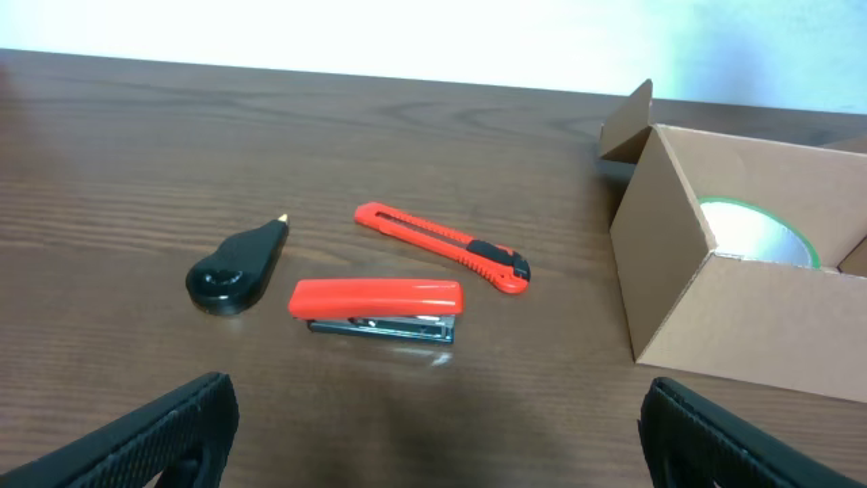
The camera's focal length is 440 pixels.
Q1. Is the gap between the fingertips and the container at x=733, y=293 smaller than 90 mm? Write 1 for yes and 0 for no.
A1. 0

Q2. Should the end effector go left or right so it's aligned with the stapler at x=377, y=304?
A2. left

Q3. Along the tool's pointing axis, how far past the tip is the stapler at x=377, y=304? Report lengths in millimeters. Number only.
A3. 144

